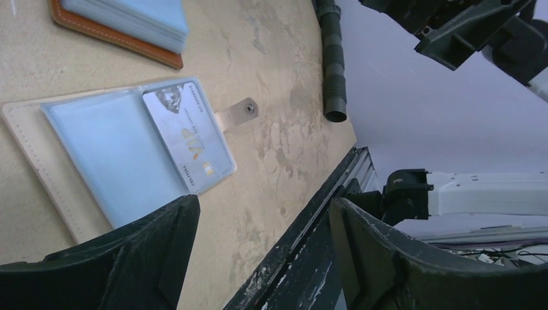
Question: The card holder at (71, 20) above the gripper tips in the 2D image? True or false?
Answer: True.

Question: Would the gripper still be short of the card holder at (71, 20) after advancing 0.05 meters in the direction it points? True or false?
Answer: true

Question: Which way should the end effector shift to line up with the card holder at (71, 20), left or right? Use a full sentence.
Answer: Relative to the gripper, the card holder at (71, 20) is on the left.

